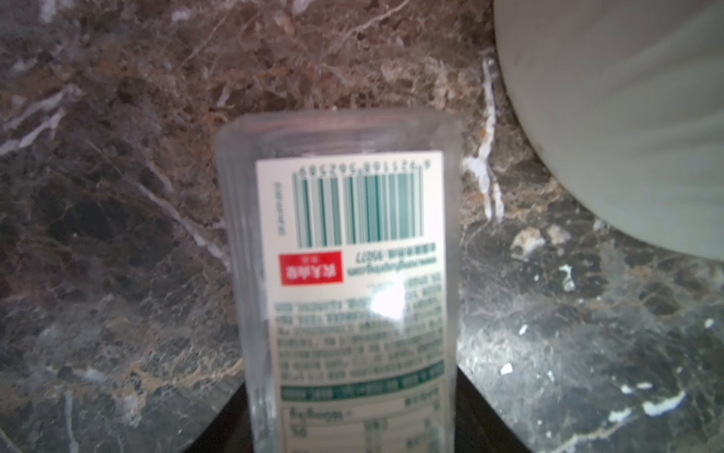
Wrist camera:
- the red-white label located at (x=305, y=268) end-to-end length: 1.2 cm
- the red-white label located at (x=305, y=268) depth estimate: 5.0 cm
